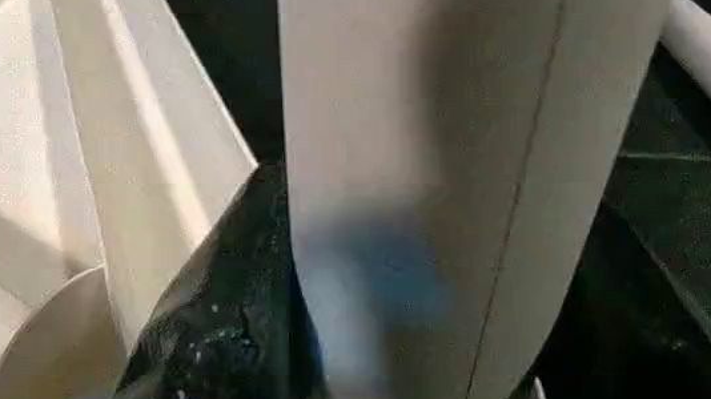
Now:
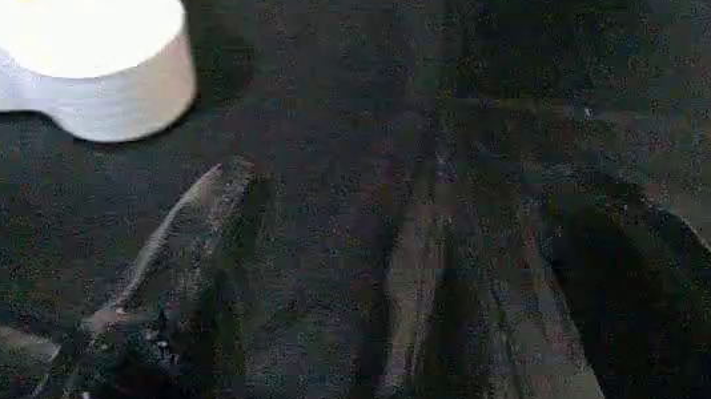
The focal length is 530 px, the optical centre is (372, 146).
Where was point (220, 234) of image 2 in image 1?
on the gripper
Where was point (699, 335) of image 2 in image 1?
on the gripper
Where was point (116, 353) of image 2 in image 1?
on the gripper
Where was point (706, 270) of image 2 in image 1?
on the gripper
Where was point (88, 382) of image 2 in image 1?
on the gripper
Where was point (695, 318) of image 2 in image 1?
on the gripper
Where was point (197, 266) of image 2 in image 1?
on the gripper
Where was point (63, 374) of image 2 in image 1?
on the gripper
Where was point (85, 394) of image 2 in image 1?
on the gripper
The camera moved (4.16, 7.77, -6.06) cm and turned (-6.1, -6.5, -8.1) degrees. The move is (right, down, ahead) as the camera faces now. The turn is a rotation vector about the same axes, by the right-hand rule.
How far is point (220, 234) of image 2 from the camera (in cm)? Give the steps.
Same point in image 1: it moves with the camera, so can't triangulate
Depth ≈ 7.3 cm
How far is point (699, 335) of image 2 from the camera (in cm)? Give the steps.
Same point in image 1: it moves with the camera, so can't triangulate
Depth ≈ 6.4 cm
